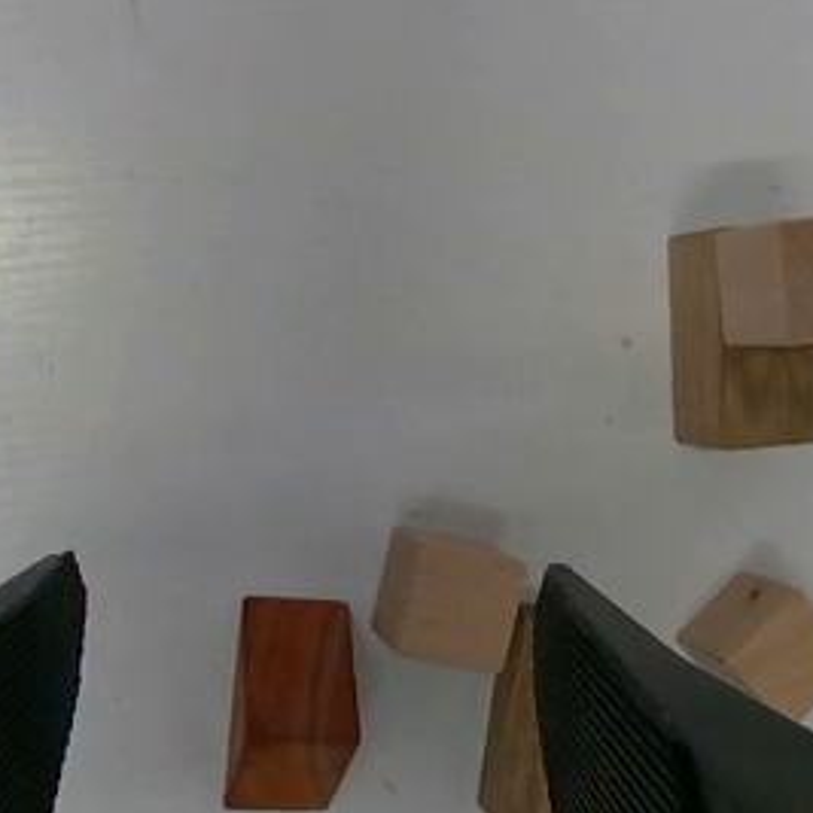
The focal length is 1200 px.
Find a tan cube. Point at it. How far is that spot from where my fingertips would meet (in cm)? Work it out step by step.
Where the fingertips would meet: at (301, 579), depth ≈ 14.9 cm
Tan cube: at (452, 595), depth ≈ 30.5 cm
Forward = object depth - fingertip depth = 30.5 - 14.9 = 15.6 cm
Right of the fingertips ≈ 3.2 cm
Down from the fingertips ≈ 2.3 cm
Straight-line distance = √(forward² + right² + down²) = √(15.6² + 3.2² + 2.3²) = 16.1 cm
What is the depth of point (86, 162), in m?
0.307
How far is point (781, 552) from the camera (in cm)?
35.7
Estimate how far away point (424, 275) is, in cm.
32.8
